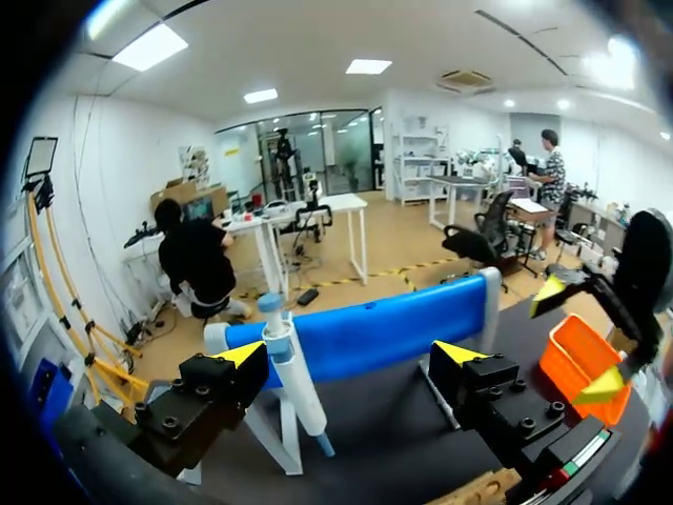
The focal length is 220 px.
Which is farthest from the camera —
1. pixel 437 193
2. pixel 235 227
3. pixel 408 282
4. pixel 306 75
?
pixel 437 193

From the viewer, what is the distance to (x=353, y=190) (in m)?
5.661

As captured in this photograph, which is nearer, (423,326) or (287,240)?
(423,326)

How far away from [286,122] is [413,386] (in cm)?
578.3

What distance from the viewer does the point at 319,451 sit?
265mm

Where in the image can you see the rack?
(494,489)

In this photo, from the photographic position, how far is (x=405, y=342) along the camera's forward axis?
197 millimetres

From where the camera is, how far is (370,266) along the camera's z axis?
2309 mm

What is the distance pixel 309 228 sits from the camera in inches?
122.59

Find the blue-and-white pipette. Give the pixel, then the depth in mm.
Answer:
(289, 368), 145 mm

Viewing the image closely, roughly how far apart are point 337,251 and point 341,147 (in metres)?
3.630

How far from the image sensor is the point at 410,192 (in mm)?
4206

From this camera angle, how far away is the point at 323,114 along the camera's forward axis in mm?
4567

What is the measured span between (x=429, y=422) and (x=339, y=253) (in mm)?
2419

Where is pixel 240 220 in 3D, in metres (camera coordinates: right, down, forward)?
(-0.838, -0.334, 1.594)

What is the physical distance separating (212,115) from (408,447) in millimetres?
5758

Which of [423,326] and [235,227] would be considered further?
[235,227]

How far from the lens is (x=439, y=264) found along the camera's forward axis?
2.239 m

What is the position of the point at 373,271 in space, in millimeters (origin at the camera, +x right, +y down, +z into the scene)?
(269, 91, 2223)
